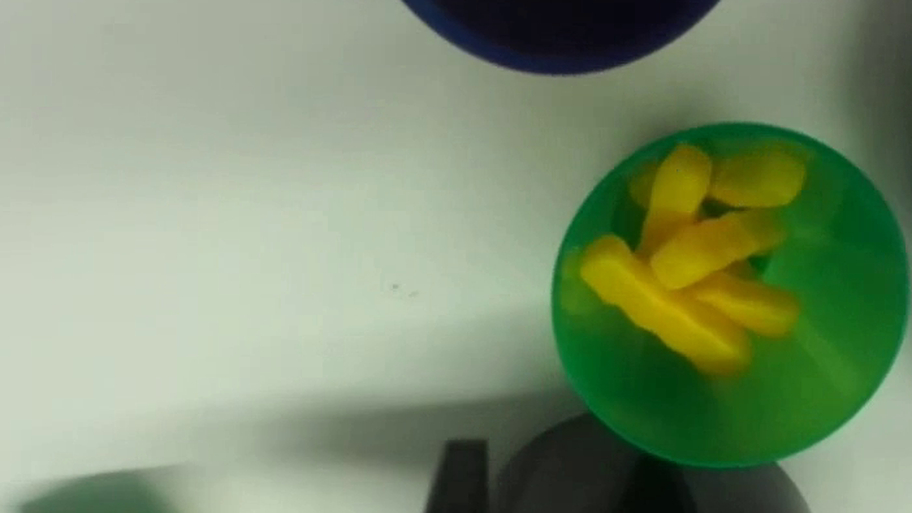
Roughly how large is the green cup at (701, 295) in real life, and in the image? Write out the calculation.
Physical span ≈ 7.9 cm
Edges: (553, 295), (908, 295)
Apparent span = 908 − 553 = 355 px
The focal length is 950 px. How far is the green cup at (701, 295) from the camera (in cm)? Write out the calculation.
Depth = focal length × physical span / apparent span = 950 × 7.9 / 355 = 21.1 cm
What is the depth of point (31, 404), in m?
0.305
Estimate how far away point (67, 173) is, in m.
0.280
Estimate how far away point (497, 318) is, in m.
0.289
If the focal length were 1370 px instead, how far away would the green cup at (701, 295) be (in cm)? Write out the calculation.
Depth = focal length × physical span / apparent span = 1370 × 7.9 / 355 = 30.5 cm
